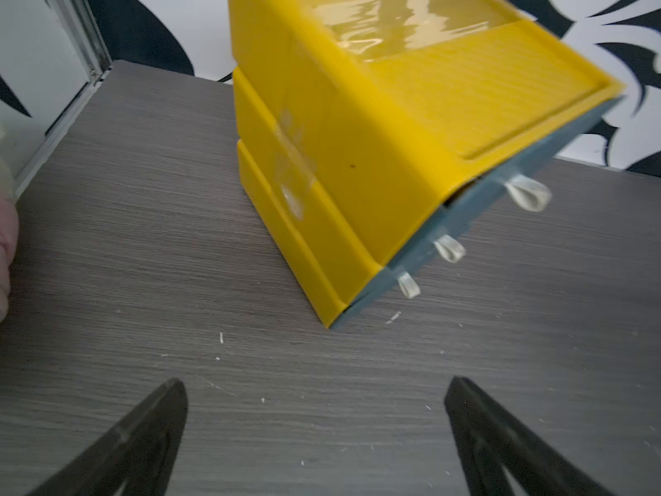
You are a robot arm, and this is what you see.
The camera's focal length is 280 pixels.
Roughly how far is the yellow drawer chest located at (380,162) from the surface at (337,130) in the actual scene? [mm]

Estimated: 33 millimetres.

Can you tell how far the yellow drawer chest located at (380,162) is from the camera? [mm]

Roughly 128 millimetres.

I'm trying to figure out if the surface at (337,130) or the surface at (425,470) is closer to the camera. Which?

That would be the surface at (337,130).

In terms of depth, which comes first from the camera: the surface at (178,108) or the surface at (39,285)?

It looks like the surface at (39,285) is nearer.

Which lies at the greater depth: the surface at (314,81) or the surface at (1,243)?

My answer is the surface at (1,243).

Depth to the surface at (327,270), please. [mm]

It's roughly 226 millimetres from the lens.

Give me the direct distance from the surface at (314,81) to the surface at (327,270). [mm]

The distance is about 129 millimetres.

